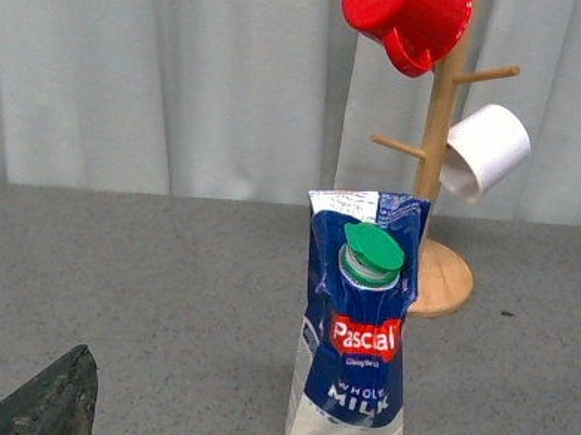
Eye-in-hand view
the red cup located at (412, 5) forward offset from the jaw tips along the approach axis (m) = 0.359
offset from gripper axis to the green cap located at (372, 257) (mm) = 34 to the right and 74 down
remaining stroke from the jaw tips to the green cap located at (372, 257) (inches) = 6.8
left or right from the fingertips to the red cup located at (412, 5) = right
